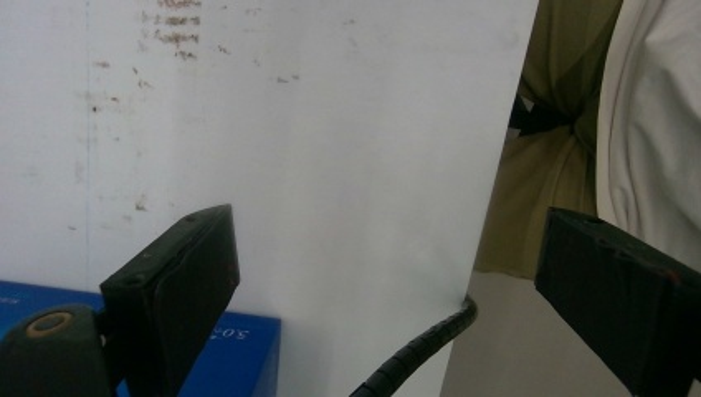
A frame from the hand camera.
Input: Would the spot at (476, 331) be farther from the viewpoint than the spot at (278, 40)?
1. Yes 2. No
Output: 1
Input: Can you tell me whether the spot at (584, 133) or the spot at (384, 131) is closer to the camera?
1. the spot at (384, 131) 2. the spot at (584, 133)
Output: 1
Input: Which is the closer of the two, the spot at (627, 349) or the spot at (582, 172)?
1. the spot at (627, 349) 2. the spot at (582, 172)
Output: 1
